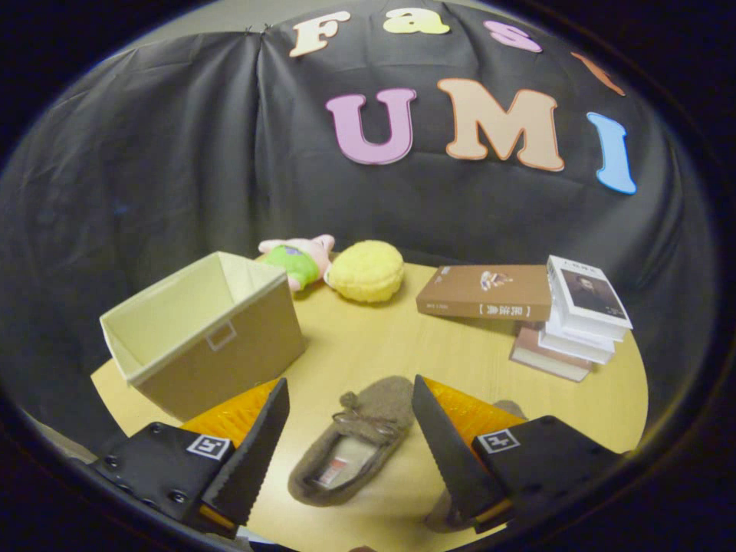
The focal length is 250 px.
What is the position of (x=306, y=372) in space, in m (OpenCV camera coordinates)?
(-0.102, 0.184, 0.384)

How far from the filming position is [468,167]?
62.3cm

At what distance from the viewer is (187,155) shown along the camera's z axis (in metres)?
0.605

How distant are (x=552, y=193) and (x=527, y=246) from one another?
208 millimetres

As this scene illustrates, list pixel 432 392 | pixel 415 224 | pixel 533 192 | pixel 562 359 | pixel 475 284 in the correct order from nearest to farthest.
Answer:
1. pixel 432 392
2. pixel 562 359
3. pixel 475 284
4. pixel 533 192
5. pixel 415 224

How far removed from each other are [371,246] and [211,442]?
0.559 metres

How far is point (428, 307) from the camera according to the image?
1.601ft

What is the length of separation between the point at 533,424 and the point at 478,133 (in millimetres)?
758

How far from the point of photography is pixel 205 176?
708 mm

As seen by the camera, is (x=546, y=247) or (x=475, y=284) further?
(x=546, y=247)

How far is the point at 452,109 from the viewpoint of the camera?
0.537 m

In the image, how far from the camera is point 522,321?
1.326 ft

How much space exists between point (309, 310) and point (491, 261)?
0.581m

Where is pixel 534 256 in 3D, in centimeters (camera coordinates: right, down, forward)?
(51.7, -7.5, 65.6)

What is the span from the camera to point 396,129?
64.9 centimetres

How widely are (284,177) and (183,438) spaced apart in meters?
0.977

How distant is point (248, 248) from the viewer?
961 mm

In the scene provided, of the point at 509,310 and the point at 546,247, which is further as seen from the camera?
the point at 546,247

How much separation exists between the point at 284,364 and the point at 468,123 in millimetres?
809

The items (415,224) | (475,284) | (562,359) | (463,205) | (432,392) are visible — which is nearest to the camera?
(432,392)

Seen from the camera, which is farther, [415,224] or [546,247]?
[415,224]

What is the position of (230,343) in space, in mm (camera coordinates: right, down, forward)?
(-169, 95, 266)

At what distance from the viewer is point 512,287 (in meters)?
0.429
